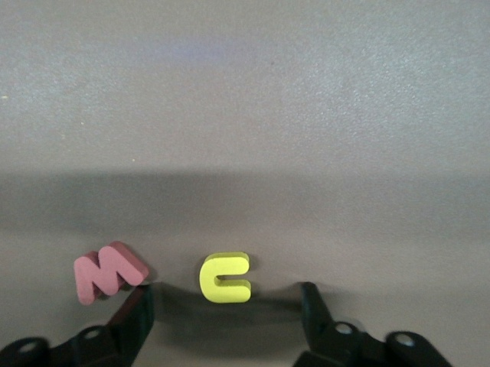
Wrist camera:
Robot, is the pink-red letter at 101,271 under 0.1m from your finger tips? True or false?
True.
Say the depth of the small yellow letter at 218,290.
Around 0.14m.
How far must the end effector travel sideways and vertically to aim directly at the small yellow letter at 218,290?
Left by 0.00m; up by 0.01m.
